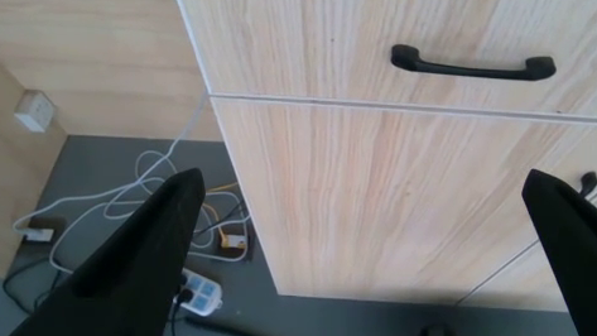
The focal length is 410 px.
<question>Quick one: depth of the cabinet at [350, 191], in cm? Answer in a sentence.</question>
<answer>The estimated depth of the cabinet at [350, 191] from the camera is 52.5 centimetres.</answer>
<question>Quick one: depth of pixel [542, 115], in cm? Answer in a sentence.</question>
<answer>The estimated depth of pixel [542, 115] from the camera is 37.2 centimetres.</answer>
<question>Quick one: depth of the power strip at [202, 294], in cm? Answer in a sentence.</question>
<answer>The estimated depth of the power strip at [202, 294] from the camera is 101.5 centimetres.</answer>
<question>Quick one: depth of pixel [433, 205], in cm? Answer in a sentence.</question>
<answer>The estimated depth of pixel [433, 205] from the camera is 53.7 centimetres.</answer>
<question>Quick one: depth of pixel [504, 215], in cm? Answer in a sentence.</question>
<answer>The estimated depth of pixel [504, 215] from the camera is 54.5 centimetres.</answer>
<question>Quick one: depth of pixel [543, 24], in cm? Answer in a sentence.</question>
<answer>The estimated depth of pixel [543, 24] from the camera is 29.2 centimetres.</answer>
